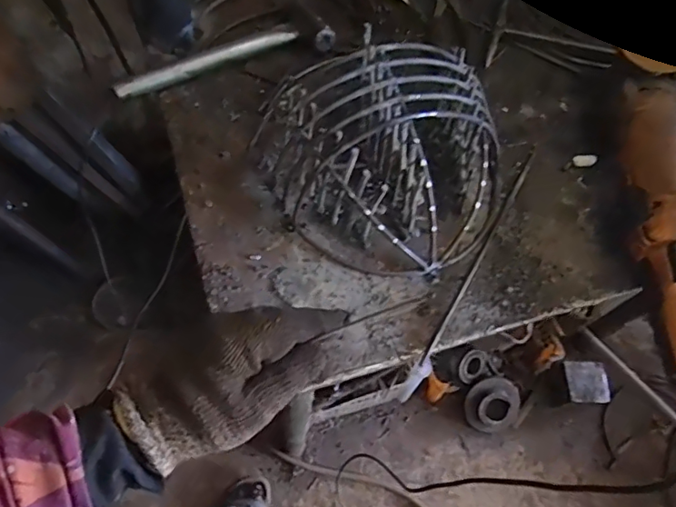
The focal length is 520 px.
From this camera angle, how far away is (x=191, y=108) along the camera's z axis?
1.842 ft

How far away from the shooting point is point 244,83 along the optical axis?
1.892 ft

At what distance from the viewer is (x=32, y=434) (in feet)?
1.023

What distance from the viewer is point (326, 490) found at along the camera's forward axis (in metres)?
1.209

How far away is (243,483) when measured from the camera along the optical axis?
1192 millimetres

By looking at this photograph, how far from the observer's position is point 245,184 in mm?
516

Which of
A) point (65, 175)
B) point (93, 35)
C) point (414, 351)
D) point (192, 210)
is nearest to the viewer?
point (414, 351)

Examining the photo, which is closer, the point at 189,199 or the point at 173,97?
the point at 189,199

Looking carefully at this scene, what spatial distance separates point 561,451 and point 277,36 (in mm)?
1187

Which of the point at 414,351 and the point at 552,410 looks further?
the point at 552,410

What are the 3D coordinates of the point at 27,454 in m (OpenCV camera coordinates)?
(-0.181, 0.117, 0.303)

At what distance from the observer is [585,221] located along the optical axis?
0.529 meters

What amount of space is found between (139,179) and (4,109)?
426 millimetres

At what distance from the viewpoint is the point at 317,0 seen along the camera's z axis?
2.087 ft

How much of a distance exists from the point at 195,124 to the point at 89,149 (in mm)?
772

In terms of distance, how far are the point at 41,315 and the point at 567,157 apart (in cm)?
130.0

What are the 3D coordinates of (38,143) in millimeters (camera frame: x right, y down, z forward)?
(-637, -235, 1106)

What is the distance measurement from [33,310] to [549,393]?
131.3cm

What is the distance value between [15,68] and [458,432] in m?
1.225

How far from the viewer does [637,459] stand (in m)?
1.281

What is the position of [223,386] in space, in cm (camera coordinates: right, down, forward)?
(-7.3, 8.5, 33.3)

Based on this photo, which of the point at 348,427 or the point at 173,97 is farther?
the point at 348,427

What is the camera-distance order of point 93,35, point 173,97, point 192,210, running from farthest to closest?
point 93,35 > point 173,97 > point 192,210
